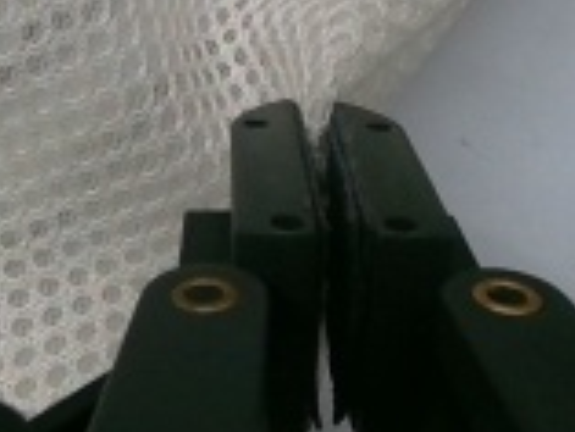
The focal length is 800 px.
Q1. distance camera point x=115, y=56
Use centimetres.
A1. 12.7

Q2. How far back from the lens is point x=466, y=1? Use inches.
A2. 5.9

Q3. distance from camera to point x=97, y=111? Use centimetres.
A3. 12.3

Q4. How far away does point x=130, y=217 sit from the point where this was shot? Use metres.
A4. 0.121

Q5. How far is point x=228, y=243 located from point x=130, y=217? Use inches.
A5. 1.5

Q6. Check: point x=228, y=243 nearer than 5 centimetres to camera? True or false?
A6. False

